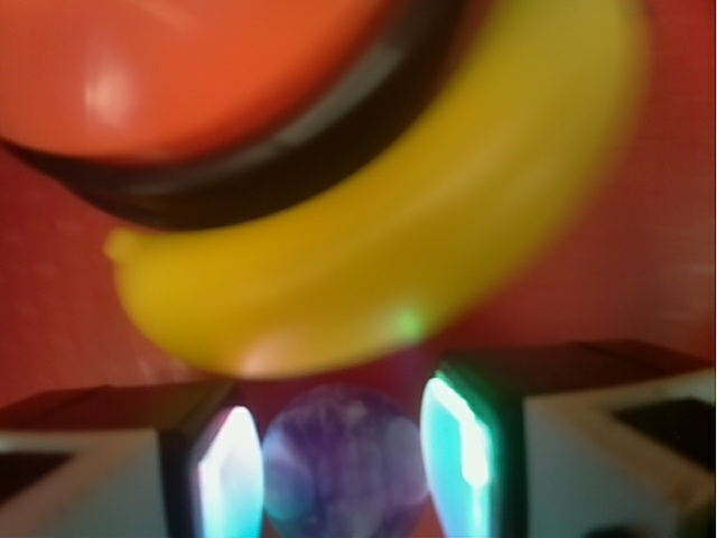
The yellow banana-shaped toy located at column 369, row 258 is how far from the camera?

approx. 2.1 in

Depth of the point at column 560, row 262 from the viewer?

approx. 2.7 in

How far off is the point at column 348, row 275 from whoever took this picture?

approx. 2.1 in

